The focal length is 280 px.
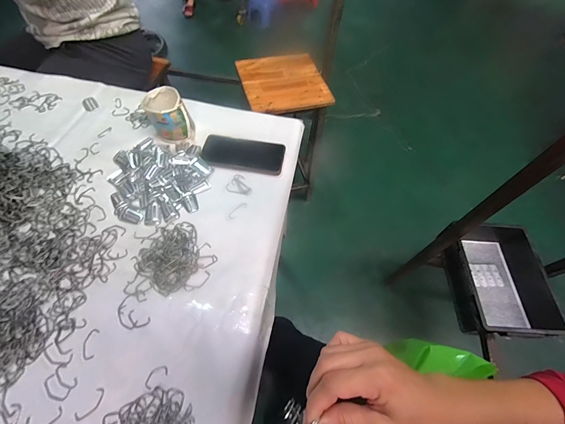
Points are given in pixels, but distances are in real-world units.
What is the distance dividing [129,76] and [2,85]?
31.4 cm

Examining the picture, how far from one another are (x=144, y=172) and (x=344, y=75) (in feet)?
6.881

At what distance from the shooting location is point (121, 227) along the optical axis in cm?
48.2

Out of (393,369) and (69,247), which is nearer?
(393,369)

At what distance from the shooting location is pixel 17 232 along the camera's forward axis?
0.466m

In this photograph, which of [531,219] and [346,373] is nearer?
[346,373]

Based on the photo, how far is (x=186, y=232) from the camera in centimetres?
48.0

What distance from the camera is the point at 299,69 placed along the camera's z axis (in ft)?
3.450

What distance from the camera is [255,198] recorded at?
0.527 meters

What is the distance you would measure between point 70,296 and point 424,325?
3.932 ft

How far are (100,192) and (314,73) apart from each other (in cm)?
84.4

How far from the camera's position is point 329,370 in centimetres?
23.3

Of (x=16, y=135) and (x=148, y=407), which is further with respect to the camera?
(x=16, y=135)

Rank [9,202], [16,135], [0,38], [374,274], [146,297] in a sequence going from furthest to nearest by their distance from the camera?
[374,274], [0,38], [16,135], [9,202], [146,297]

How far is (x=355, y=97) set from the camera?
2196 mm

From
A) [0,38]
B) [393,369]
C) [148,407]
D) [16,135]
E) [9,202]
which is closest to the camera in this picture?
[393,369]

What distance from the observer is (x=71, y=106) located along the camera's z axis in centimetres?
63.6

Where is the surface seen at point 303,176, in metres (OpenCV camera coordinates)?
(0.109, -0.183, 1.428)

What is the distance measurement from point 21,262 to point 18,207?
0.106m

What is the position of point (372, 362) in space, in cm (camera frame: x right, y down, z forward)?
(7.6, 12.7, 23.4)

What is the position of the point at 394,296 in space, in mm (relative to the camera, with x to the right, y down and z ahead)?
(491, 367, 1207)

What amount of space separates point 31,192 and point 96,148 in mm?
137

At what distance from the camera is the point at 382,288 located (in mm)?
1221
